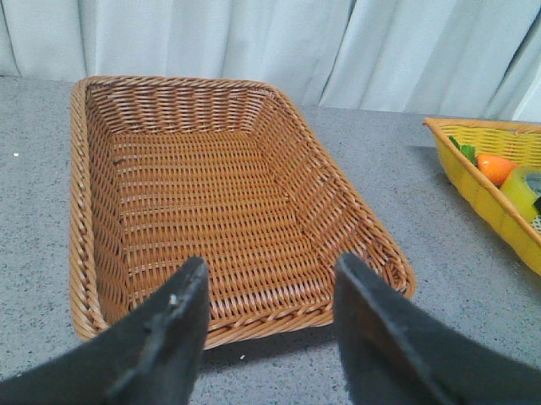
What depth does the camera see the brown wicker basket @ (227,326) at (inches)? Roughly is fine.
10 in
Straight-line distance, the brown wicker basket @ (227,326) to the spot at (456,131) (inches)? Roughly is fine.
18 in
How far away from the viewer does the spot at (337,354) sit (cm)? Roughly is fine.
33 cm
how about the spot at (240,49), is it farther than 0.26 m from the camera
yes
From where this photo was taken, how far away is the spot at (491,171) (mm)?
542 mm
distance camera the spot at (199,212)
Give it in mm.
394 mm
